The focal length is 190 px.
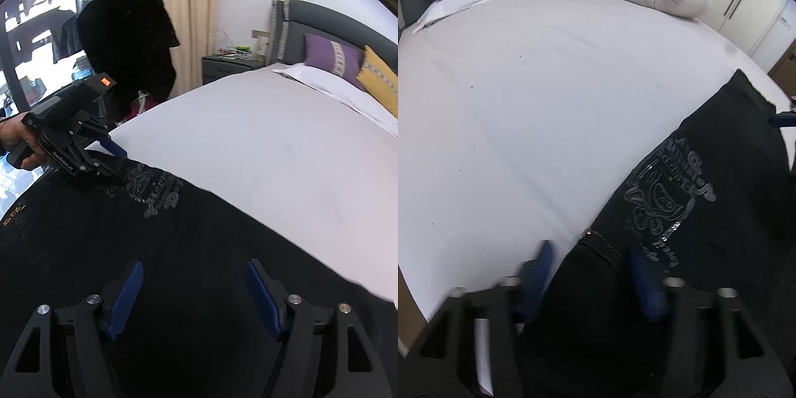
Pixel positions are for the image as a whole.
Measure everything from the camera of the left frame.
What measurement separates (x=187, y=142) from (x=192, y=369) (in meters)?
0.343

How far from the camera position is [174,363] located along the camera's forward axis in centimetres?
12.2

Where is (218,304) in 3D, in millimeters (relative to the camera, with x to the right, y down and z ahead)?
(20, 102, 163)

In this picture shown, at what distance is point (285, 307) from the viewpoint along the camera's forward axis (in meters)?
0.072

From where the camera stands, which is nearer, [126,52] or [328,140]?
[328,140]

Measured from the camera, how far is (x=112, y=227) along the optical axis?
0.215 meters

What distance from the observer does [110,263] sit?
0.185m

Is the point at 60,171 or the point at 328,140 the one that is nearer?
the point at 60,171

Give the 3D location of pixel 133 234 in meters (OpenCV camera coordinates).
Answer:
(-0.076, 0.041, 0.211)

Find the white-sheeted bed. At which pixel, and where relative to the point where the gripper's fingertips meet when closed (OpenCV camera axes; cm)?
(285, 147), offset (18.1, -15.2, 22.8)

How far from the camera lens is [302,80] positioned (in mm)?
756

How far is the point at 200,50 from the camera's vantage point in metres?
1.201

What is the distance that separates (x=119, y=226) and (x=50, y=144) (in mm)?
147

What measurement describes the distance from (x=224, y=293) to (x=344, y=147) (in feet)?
1.593

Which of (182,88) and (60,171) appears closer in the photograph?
(60,171)

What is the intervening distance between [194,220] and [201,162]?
12.1 cm

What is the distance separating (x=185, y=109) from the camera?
1.431 ft

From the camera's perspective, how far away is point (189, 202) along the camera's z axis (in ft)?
0.796
